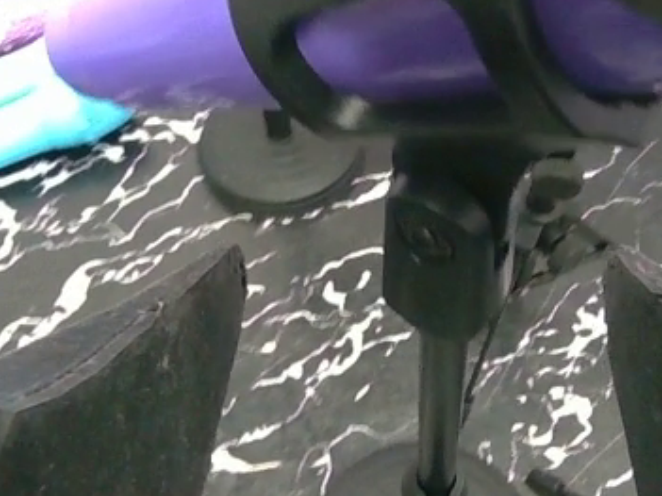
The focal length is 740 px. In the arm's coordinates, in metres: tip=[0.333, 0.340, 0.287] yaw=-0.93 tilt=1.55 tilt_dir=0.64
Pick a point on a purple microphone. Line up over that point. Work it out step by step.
Purple microphone: pixel (148, 42)
Going straight down, the gripper lands at: (419, 266)
Error right in the picture ≈ -0.044 m
Error up in the picture ≈ 0.009 m
Picture right, in the arm's axes = (cos(yaw), sin(yaw)) = (cos(-0.93), sin(-0.93)) = (0.598, -0.802)
Picture up, in the arm's axes = (-sin(yaw), cos(yaw)) = (0.802, 0.598)
Move = error right × picture right + error up × picture up = -0.044 × (0.598, -0.802) + 0.009 × (0.802, 0.598) = (-0.019, 0.041) m
Goal = tip + move = (0.333, 0.340) + (-0.019, 0.041) = (0.314, 0.381) m
Distance to move = √((-0.019)² + 0.041²) = 0.045 m
Already lined up (within 0.02 m)? 0.045 ≥ 0.02, so no
